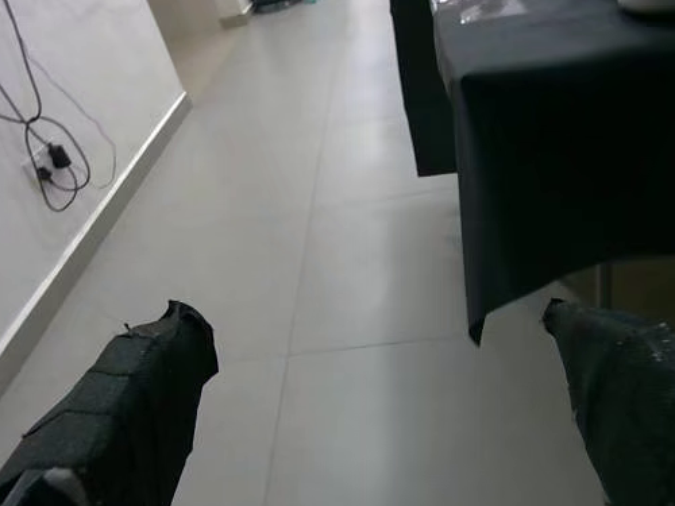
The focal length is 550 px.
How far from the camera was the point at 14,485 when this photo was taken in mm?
60

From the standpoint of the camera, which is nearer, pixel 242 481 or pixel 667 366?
pixel 667 366

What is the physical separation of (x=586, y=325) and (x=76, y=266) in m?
1.589

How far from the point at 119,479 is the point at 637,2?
36.4cm

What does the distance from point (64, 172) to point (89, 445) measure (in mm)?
1625

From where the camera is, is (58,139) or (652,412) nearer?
(652,412)

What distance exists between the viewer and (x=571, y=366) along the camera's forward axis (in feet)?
0.319

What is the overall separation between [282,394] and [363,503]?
269 mm

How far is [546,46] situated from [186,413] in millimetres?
306

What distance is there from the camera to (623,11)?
33.2 centimetres

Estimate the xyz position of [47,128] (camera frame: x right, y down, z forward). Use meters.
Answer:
(-0.764, -0.326, 1.465)

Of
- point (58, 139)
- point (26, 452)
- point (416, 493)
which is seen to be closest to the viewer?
point (26, 452)

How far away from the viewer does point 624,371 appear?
80 mm

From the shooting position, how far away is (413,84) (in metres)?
0.959

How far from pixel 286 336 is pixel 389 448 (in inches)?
13.64

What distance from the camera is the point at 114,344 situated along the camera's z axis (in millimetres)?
89

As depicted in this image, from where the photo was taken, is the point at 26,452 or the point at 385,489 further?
the point at 385,489

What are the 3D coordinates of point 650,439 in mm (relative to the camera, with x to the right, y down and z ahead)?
(42, 25, 73)

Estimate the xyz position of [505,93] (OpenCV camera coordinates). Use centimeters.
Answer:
(9.4, -8.9, 31.0)

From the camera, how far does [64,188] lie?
4.913 feet

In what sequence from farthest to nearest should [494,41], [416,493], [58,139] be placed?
[58,139]
[416,493]
[494,41]

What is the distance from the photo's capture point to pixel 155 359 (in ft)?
0.269

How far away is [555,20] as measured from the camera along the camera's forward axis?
34.9 centimetres
